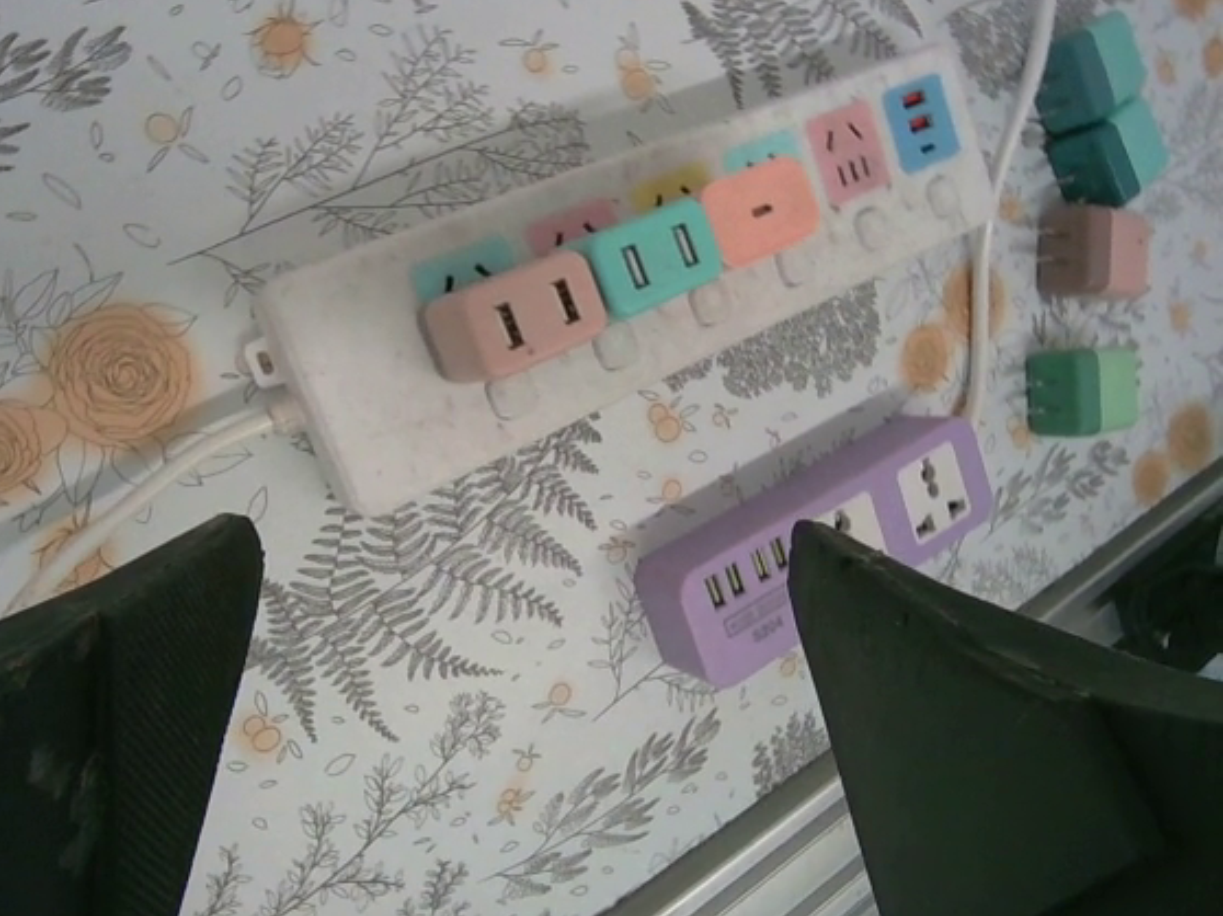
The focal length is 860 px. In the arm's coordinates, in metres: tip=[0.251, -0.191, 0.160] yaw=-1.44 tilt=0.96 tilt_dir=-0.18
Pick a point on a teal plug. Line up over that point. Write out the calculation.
Teal plug: at (1094, 73)
Spot straight below the gripper: (367, 500)
Gap right in the picture ≈ 0.339 m
Gap up in the picture ≈ 0.189 m
Picture right, in the arm's axes = (cos(yaw), sin(yaw)) = (cos(-1.44), sin(-1.44)) = (0.130, -0.991)
Picture up, in the arm's axes = (-sin(yaw), cos(yaw)) = (0.991, 0.130)
Move = gap right × picture right + gap up × picture up = 0.339 × (0.130, -0.991) + 0.189 × (0.991, 0.130) = (0.231, -0.311) m
Target = tip + move = (0.251, -0.191) + (0.231, -0.311) = (0.482, -0.502) m
Distance to move = √(0.231² + (-0.311)²) = 0.387 m
Already lined up (within 0.02 m)? 0.387 ≥ 0.02, so no
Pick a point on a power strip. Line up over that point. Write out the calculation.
Power strip: at (397, 430)
Spot straight below the gripper: (367, 500)
Gap right in the picture ≈ 0.010 m
Gap up in the picture ≈ 0.022 m
Picture right, in the arm's axes = (cos(yaw), sin(yaw)) = (cos(-1.44), sin(-1.44)) = (0.130, -0.991)
Picture up, in the arm's axes = (-sin(yaw), cos(yaw)) = (0.991, 0.130)
Move = gap right × picture right + gap up × picture up = 0.010 × (0.130, -0.991) + 0.022 × (0.991, 0.130) = (0.023, -0.007) m
Target = tip + move = (0.251, -0.191) + (0.023, -0.007) = (0.274, -0.198) m
Distance to move = √(0.023² + (-0.007)²) = 0.024 m
Already lined up (within 0.02 m)? 0.024 ≥ 0.02, so no
